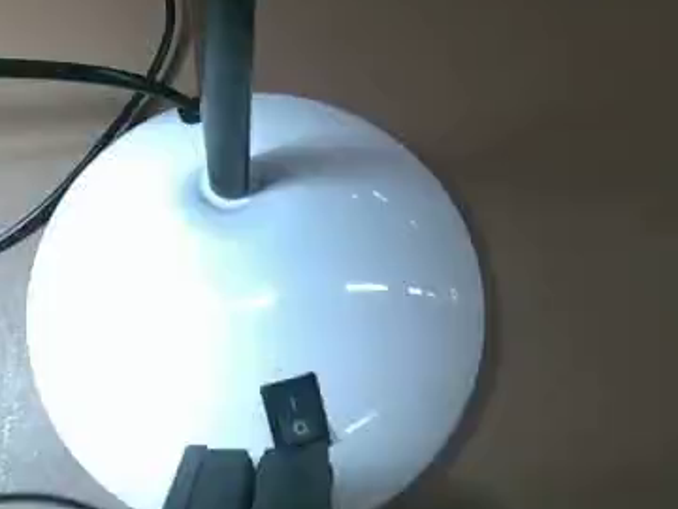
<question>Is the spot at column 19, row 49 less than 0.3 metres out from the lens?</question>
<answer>Yes</answer>
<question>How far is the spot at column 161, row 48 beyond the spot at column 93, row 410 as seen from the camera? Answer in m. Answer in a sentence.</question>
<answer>Depth-wise, the spot at column 161, row 48 exceeds the spot at column 93, row 410 by 0.038 metres.</answer>
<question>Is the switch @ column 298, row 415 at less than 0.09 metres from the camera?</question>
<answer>No</answer>
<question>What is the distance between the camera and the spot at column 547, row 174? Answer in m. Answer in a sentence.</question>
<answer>The spot at column 547, row 174 sits 0.254 metres from the camera.</answer>
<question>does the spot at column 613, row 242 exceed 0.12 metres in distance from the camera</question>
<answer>Yes</answer>
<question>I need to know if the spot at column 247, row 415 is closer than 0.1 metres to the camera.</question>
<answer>No</answer>
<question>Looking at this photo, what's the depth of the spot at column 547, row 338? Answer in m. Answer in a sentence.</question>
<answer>The depth of the spot at column 547, row 338 is 0.238 metres.</answer>
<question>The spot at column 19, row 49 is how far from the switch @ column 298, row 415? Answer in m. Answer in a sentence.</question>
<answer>Measured point to point, the switch @ column 298, row 415 and the spot at column 19, row 49 are 0.159 metres apart.</answer>
